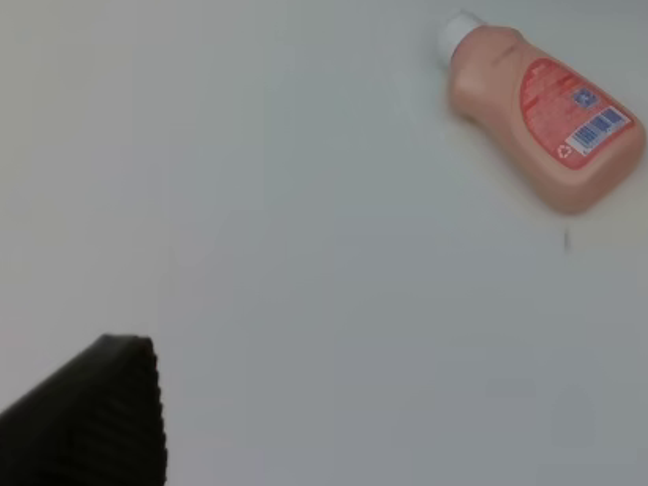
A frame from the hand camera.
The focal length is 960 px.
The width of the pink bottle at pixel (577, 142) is two inches.
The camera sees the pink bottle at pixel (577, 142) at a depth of sixteen inches.
